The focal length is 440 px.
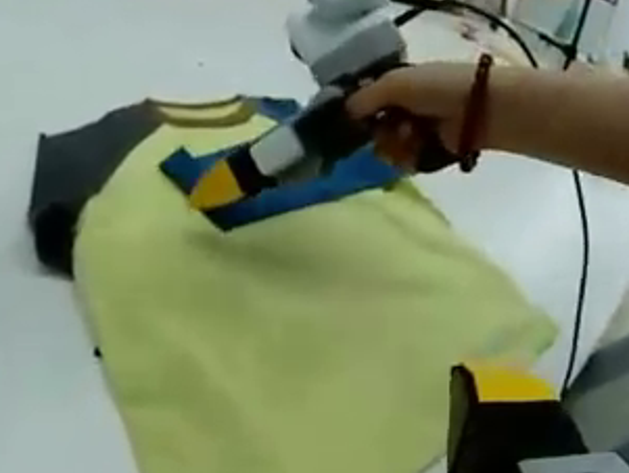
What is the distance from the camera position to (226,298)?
0.980ft

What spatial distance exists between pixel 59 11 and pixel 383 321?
73.4 centimetres

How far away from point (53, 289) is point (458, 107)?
288 millimetres

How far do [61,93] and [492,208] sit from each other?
21.01 inches

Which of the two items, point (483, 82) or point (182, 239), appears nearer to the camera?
point (483, 82)

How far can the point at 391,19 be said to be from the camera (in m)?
0.263

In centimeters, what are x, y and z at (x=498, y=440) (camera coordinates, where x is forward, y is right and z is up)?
(8.3, 4.2, -4.4)

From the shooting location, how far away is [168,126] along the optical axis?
42.6 centimetres

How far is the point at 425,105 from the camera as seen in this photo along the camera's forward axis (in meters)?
0.270

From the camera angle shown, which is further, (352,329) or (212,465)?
(352,329)

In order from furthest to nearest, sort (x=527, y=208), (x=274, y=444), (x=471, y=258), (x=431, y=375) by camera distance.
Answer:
(x=527, y=208), (x=471, y=258), (x=431, y=375), (x=274, y=444)

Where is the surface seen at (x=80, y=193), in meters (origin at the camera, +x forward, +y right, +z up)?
(0.313, -0.183, 0.031)

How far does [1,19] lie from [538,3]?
7.990 ft

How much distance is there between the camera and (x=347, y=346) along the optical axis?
11.98 inches

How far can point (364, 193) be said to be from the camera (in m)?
0.447

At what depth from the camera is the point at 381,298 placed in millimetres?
348

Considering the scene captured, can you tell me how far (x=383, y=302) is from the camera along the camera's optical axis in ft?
1.135

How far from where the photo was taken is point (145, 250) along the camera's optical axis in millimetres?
302

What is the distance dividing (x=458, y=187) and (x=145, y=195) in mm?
375

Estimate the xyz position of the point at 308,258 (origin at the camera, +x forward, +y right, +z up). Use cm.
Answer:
(35.3, -0.5, -1.7)

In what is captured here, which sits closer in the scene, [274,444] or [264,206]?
[274,444]

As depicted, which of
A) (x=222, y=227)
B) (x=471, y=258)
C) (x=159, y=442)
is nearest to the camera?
(x=159, y=442)

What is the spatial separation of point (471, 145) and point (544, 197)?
0.414 meters
